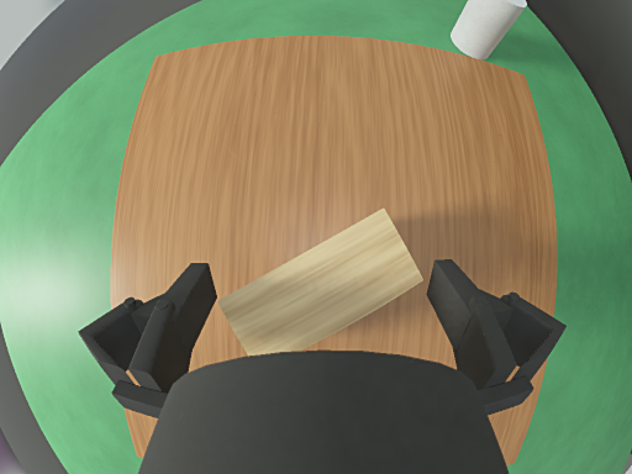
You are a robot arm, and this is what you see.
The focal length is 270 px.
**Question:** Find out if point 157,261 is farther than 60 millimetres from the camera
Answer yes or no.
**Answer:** yes

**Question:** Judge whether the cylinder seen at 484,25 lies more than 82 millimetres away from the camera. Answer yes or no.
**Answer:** yes

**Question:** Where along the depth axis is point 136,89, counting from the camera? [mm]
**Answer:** Depth: 174 millimetres.

